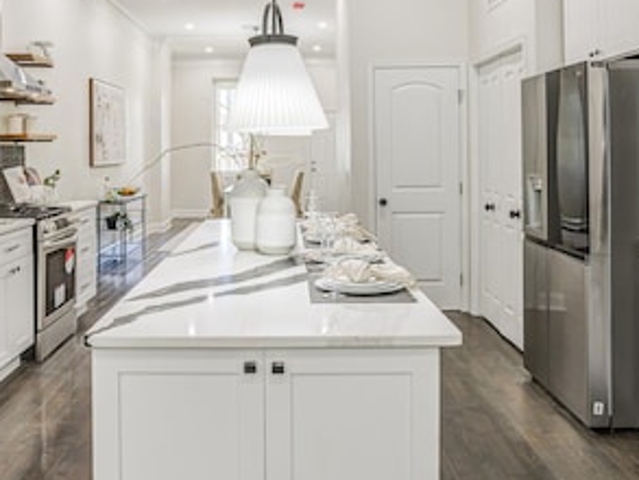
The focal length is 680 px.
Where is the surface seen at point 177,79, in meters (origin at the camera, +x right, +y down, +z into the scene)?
(-2.65, -2.99, 12.14)

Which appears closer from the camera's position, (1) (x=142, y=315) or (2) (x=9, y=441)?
(1) (x=142, y=315)

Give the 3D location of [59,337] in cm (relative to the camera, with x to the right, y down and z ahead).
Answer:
(-184, 67, 478)

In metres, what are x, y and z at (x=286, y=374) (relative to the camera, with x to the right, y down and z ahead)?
(-0.09, 0.35, 1.87)

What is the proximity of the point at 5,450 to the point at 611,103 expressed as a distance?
326 cm

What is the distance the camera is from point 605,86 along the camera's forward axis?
3215 millimetres

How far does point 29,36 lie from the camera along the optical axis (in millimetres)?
5347

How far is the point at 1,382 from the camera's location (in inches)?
158

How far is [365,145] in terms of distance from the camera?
221 inches

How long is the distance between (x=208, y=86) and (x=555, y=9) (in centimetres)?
884

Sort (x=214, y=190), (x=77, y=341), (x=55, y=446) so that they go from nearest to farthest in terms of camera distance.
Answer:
(x=55, y=446)
(x=77, y=341)
(x=214, y=190)

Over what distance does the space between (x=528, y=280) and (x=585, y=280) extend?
0.73 metres

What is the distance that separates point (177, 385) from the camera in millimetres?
1853

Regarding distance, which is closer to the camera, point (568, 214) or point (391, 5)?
point (568, 214)

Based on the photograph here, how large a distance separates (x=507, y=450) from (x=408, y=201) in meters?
2.68

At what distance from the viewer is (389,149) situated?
5615 mm

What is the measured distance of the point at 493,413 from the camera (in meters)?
3.73

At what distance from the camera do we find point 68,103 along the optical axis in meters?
6.41

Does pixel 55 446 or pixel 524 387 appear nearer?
pixel 55 446

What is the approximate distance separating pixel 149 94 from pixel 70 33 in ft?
12.8

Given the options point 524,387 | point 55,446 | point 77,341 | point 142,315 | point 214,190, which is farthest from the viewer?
point 214,190

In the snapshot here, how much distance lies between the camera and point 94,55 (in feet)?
23.8

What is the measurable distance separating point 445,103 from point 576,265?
239 cm
